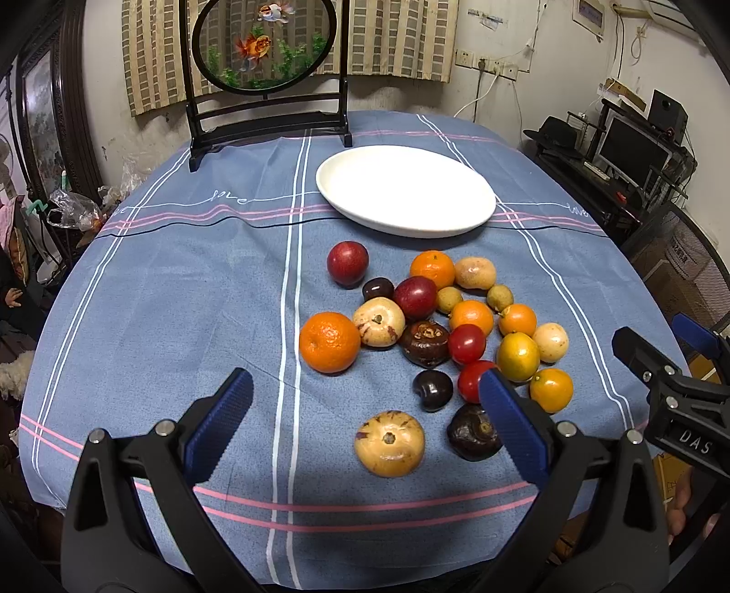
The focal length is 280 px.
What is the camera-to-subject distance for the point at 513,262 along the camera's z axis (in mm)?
306

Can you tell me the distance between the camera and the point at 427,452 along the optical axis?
16.9cm

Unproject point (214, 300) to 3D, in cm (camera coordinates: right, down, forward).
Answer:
(-15.1, 1.1, 25.4)

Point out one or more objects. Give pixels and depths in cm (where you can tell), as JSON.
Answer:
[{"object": "empty white plate", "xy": [405, 190], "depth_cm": 39.7}, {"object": "black-framed round goldfish screen", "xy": [264, 41]}, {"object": "tan fruit", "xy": [389, 444], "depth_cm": 15.3}]

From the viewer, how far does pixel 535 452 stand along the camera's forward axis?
5.9 cm

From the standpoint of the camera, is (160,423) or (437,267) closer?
(160,423)

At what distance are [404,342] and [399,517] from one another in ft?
0.433

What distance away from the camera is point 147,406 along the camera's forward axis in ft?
0.565

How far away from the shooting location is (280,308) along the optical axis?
0.241 meters

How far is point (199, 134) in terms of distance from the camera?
1.566 feet

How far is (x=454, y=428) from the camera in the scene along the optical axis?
0.166 meters

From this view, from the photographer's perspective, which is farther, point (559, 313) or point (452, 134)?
point (452, 134)

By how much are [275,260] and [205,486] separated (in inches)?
8.91

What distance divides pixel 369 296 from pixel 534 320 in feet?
0.507

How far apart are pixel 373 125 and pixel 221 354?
0.622 metres

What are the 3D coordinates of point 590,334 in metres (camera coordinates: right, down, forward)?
(0.251, 0.049, 0.233)

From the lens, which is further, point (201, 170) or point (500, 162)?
point (500, 162)

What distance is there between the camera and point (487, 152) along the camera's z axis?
1.714 ft
